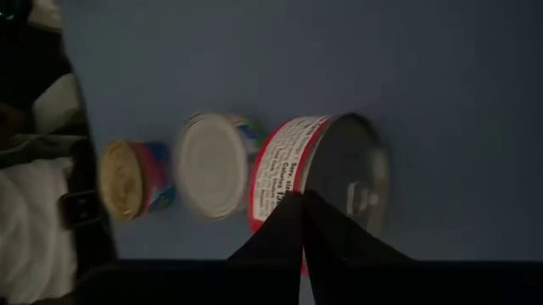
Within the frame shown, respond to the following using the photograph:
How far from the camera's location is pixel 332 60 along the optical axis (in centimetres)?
17.8

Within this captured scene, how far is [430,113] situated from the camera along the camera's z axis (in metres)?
0.148

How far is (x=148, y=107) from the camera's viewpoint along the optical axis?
0.989 ft

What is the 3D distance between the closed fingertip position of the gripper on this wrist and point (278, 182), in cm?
1.2

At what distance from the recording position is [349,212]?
13.0 cm

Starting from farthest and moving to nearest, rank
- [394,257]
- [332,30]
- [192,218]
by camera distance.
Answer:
[192,218]
[332,30]
[394,257]

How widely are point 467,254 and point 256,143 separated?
0.146m

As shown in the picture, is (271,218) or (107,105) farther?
(107,105)

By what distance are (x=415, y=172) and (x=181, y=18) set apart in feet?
0.793

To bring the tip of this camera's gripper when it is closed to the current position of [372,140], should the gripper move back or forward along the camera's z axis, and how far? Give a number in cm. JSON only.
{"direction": "forward", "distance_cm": 3.7}

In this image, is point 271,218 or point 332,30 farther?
point 332,30

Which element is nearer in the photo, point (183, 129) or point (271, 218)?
point (271, 218)

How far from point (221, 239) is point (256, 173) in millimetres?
144

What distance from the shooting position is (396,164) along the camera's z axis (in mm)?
159

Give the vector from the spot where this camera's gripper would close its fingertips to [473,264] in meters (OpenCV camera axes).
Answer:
(0.015, -0.004, -0.075)

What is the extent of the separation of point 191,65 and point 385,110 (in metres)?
0.180

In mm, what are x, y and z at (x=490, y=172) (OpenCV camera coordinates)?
(107, 9, 134)

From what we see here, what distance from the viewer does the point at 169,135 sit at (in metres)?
0.283

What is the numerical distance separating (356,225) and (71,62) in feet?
1.640

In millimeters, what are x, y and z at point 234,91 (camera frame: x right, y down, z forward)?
(-32, -51, 228)

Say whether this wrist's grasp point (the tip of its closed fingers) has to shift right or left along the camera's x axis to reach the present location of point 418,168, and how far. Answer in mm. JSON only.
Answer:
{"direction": "right", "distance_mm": 70}

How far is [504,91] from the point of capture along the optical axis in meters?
0.129

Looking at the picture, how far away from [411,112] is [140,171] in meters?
0.232

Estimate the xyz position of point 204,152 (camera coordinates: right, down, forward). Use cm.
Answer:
(-5.1, -0.2, 20.7)

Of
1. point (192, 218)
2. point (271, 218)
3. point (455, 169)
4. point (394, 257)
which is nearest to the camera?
point (394, 257)

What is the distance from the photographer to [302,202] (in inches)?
3.63

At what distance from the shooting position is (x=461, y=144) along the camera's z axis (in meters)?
0.141
